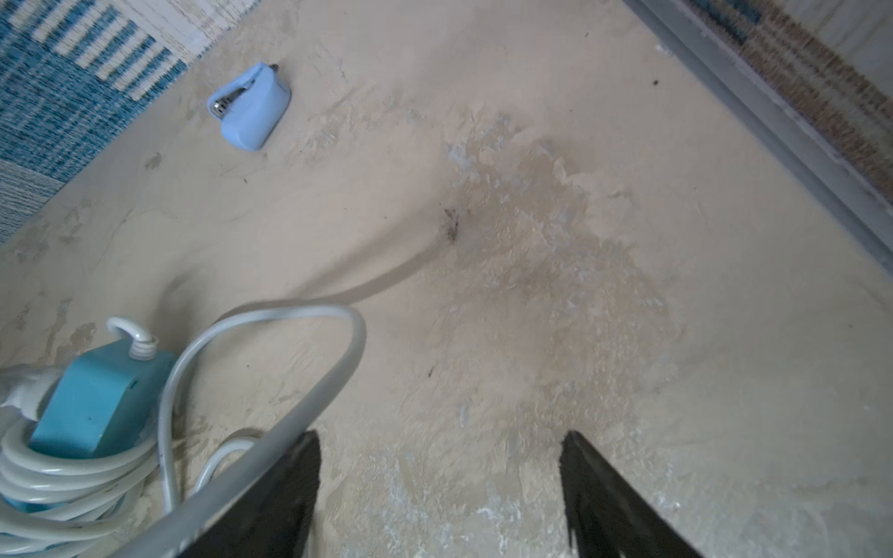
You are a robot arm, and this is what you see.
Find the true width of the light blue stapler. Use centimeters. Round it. roughly 6 cm
